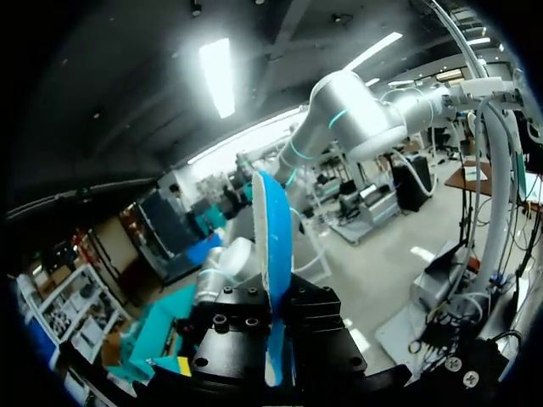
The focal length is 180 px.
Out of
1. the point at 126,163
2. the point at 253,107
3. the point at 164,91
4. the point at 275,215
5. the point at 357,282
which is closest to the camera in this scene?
the point at 275,215

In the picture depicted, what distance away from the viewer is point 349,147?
11.36 inches

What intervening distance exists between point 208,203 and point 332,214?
1.687 meters

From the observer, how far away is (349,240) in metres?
1.769

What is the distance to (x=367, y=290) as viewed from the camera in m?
1.173

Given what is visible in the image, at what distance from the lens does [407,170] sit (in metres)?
1.533

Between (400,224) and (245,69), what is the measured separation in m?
3.320

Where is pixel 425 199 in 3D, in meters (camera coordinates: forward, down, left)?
(1.606, -0.103, -1.795)

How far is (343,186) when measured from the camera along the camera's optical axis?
2265 mm

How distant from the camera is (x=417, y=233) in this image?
1334mm

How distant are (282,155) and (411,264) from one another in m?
1.384

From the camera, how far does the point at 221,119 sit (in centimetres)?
417.2

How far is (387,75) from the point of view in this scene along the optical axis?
349.5cm

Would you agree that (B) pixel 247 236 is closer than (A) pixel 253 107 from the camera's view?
Yes

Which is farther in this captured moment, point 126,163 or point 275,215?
point 126,163

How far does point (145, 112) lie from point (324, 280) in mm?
3628

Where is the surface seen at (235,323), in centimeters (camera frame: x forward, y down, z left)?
(7.0, 5.4, 1.9)

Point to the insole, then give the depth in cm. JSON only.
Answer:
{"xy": [273, 238], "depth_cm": 8.4}
